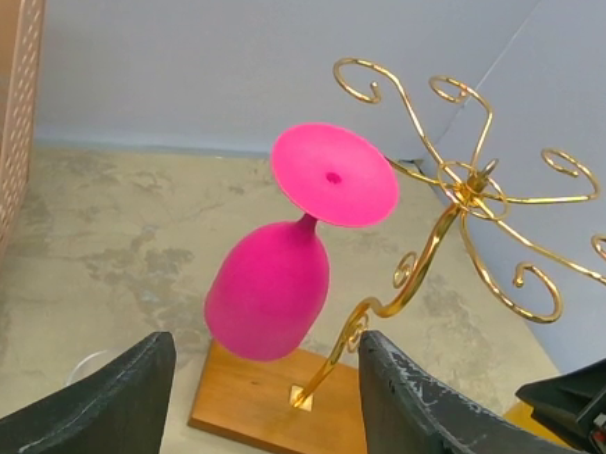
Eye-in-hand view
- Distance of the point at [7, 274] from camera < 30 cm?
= no
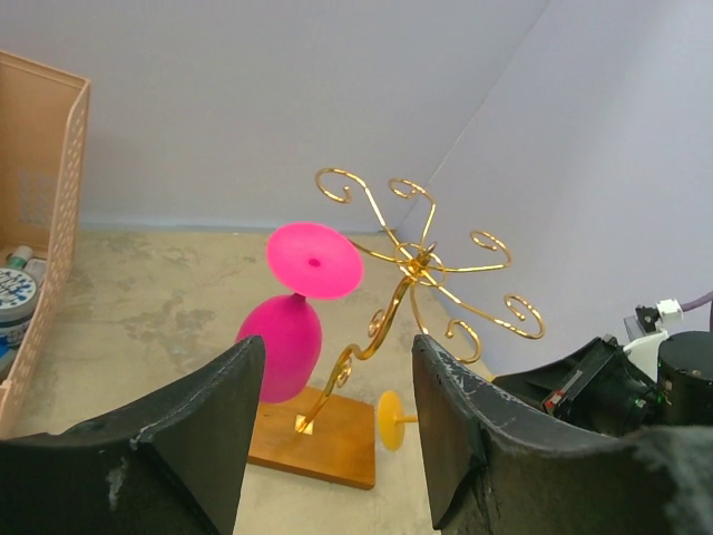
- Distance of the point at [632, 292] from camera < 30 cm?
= no
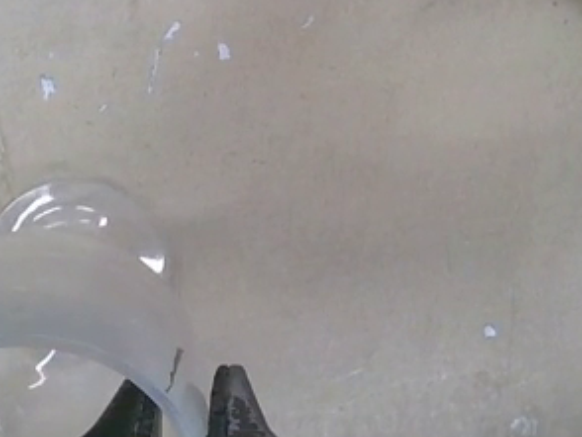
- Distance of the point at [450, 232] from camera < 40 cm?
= yes
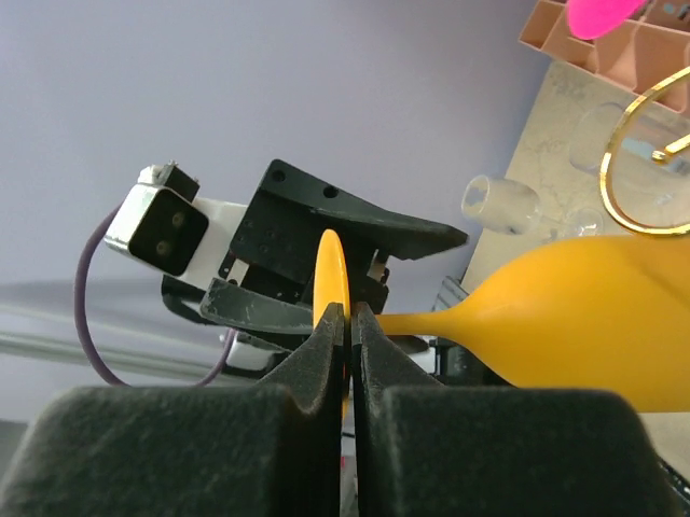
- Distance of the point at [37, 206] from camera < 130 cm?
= yes
